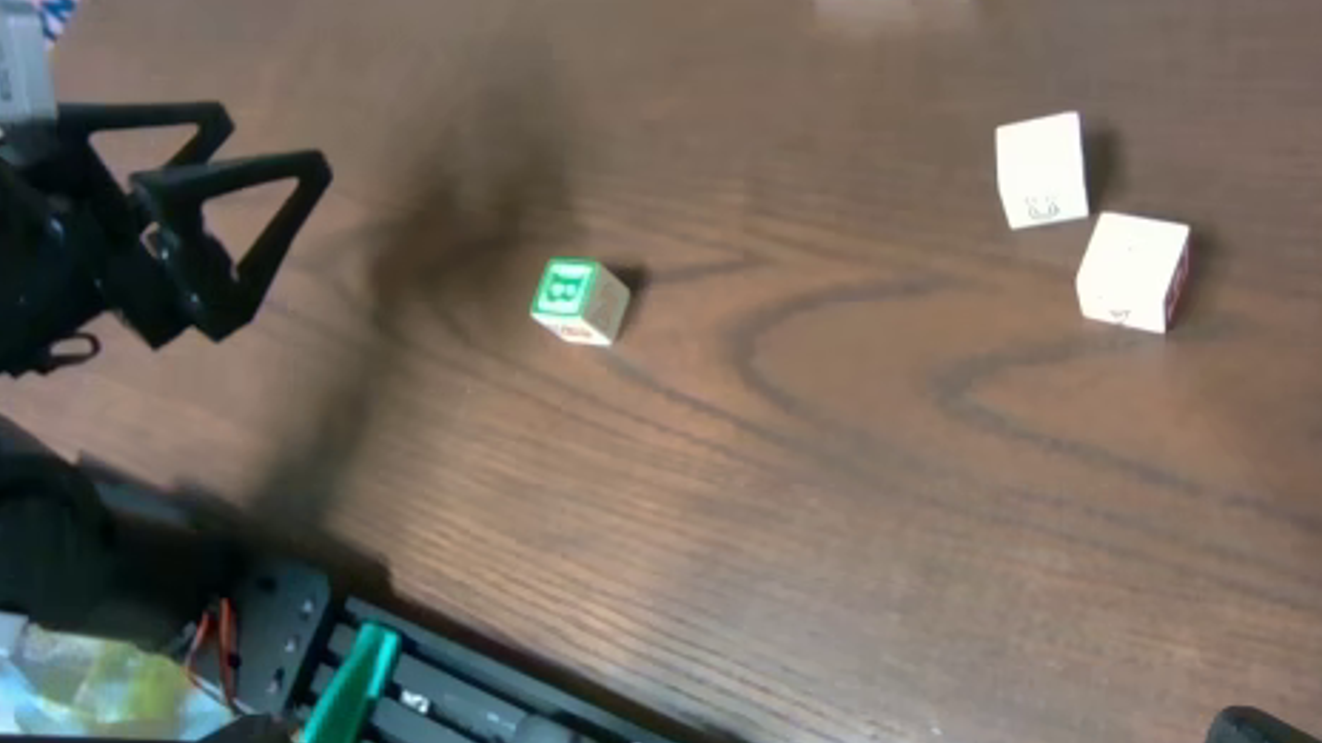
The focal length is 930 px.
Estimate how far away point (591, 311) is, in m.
0.425
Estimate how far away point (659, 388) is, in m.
0.423
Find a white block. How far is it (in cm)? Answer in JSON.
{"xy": [1038, 146], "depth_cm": 34.6}
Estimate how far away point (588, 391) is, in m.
0.441
